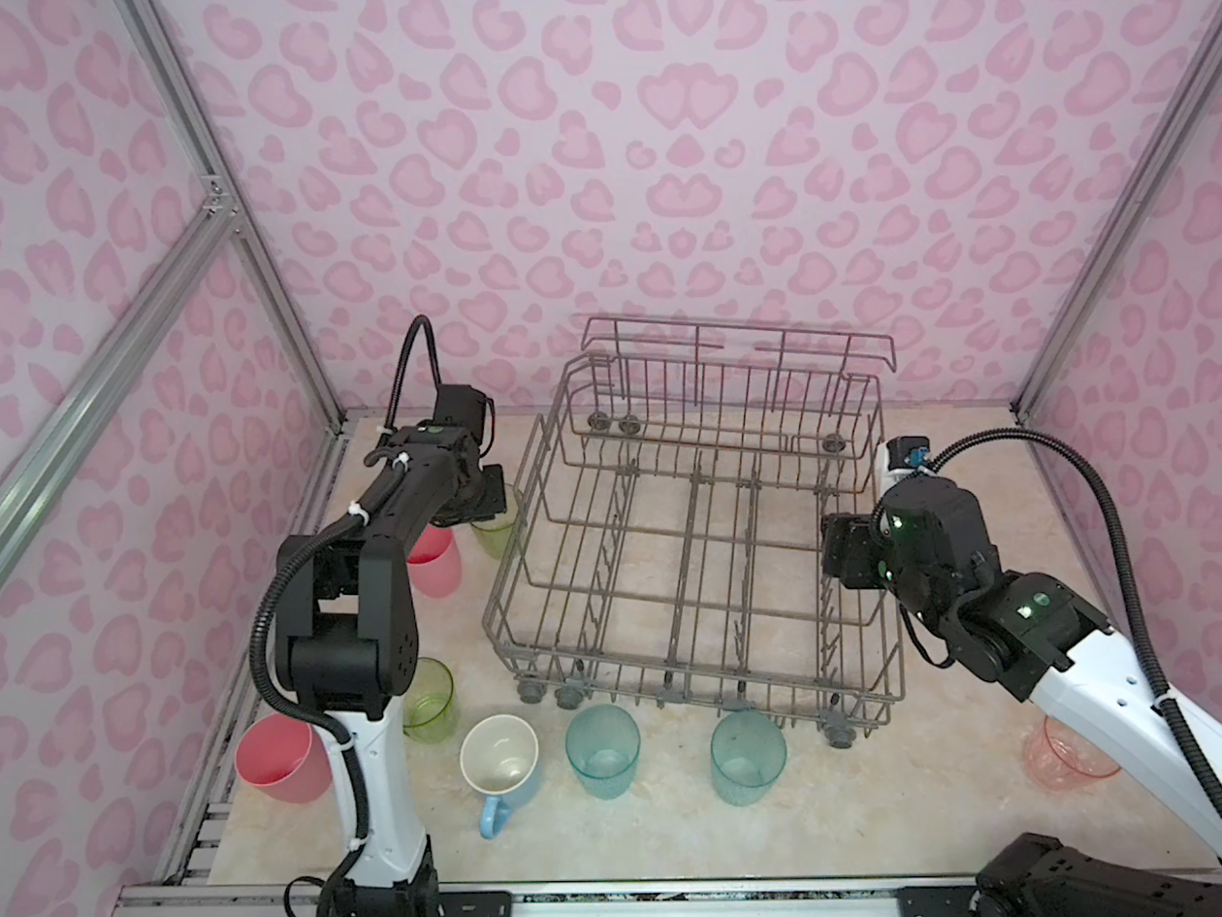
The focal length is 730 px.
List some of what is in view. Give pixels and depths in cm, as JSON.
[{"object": "white blue ceramic mug", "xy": [495, 746], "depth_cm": 78.1}]
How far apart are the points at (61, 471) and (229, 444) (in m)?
0.333
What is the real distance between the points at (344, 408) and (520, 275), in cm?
42.6
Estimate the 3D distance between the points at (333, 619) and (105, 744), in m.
0.411
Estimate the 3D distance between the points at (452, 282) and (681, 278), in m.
0.340
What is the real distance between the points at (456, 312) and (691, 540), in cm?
50.2
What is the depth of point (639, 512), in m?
1.096
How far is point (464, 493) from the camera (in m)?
0.833
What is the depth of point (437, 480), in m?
0.700
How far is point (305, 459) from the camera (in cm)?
120.8
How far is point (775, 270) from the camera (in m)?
1.070
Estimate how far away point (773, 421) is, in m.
1.145
